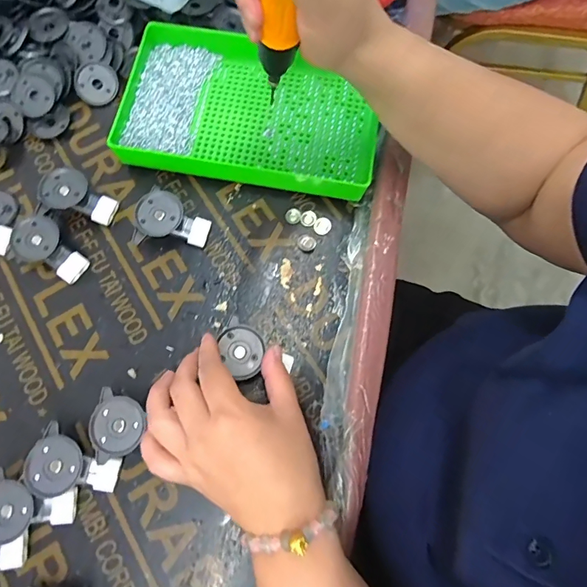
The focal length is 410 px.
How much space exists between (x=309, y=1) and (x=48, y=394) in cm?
35.9

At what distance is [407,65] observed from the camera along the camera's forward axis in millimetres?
287

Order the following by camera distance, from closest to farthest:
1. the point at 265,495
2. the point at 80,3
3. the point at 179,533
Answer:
the point at 265,495 → the point at 179,533 → the point at 80,3

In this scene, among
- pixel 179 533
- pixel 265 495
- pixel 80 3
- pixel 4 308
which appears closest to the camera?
pixel 265 495

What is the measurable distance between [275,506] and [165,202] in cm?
26.2

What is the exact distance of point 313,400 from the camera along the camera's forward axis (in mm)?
359

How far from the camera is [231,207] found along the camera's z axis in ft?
1.303

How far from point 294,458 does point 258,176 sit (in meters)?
0.243

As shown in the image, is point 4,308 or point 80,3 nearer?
point 4,308

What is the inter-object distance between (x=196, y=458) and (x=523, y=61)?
1.036 m

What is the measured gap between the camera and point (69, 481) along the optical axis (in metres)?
0.305

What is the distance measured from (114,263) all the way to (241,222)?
12.8cm

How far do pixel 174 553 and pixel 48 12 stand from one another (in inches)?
21.01

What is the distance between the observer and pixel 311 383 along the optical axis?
0.361m

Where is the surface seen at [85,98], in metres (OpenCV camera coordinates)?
(-0.221, -0.207, 0.410)

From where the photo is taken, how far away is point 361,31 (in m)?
0.261

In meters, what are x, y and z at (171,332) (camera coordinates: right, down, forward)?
(-0.111, 0.035, 0.365)

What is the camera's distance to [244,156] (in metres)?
0.398

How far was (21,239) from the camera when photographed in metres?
0.351

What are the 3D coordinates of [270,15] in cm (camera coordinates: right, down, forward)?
(-1.6, -19.2, 27.6)

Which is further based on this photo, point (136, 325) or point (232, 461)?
point (136, 325)

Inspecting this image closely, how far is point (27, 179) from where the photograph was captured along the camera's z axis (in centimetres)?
39.4
